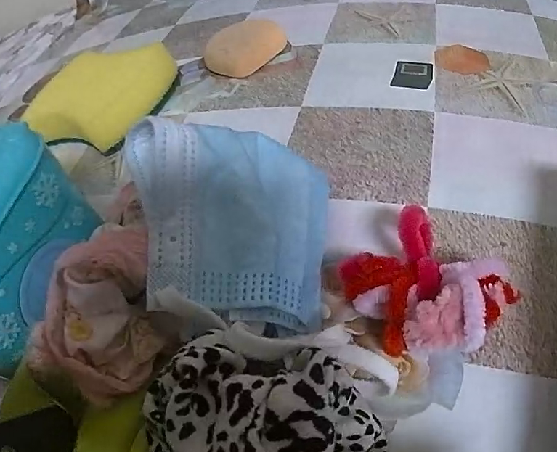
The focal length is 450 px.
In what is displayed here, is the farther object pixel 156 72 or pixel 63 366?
pixel 156 72

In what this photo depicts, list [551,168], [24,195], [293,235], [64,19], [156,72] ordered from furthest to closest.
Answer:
[64,19] > [156,72] > [551,168] > [293,235] > [24,195]

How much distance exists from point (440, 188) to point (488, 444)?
3.96 inches

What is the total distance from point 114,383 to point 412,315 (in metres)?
0.10

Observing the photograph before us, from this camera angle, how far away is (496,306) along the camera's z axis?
0.403 feet

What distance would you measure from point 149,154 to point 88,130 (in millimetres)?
115

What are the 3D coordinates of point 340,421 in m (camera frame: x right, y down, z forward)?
(0.015, 0.045, 0.097)

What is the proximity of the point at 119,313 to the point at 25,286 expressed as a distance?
33 mm

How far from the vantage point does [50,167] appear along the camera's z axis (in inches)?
5.19

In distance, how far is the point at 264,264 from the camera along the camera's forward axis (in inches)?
5.38

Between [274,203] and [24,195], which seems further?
[274,203]

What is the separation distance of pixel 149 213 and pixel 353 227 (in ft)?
0.25

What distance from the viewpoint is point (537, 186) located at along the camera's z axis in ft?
0.54

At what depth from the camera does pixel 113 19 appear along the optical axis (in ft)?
1.31

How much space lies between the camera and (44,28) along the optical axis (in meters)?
0.48

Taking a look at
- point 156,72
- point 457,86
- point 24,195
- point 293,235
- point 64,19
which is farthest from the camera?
point 64,19

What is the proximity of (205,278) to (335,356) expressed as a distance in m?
0.04

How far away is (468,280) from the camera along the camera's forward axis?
0.12 meters

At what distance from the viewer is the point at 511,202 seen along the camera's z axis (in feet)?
0.53

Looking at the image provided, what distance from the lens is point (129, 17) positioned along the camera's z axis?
0.39 m

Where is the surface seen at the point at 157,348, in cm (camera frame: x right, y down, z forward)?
(-4.1, 4.0, 14.1)

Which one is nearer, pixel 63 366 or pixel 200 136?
pixel 63 366

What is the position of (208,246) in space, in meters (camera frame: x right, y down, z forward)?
(-0.021, 0.006, 0.137)
